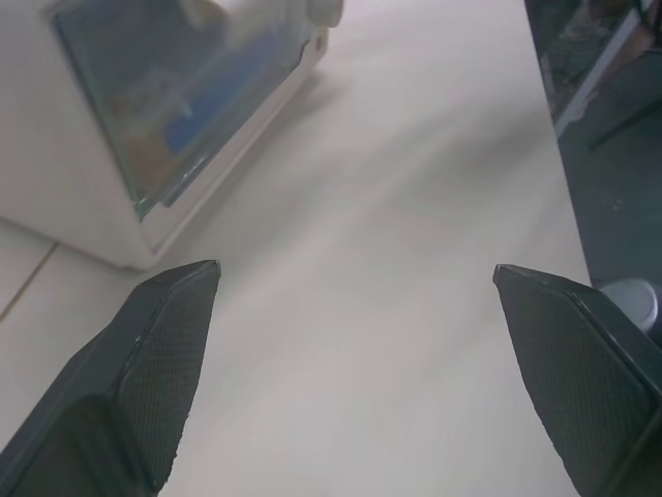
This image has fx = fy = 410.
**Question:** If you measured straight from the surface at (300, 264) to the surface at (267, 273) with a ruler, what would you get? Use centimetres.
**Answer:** 2.3 cm

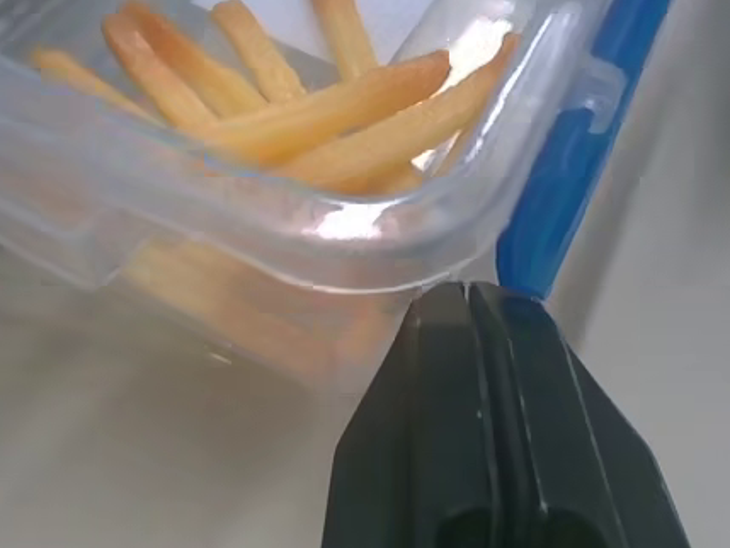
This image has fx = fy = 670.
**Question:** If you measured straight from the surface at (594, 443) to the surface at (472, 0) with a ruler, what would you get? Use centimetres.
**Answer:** 15.6 cm

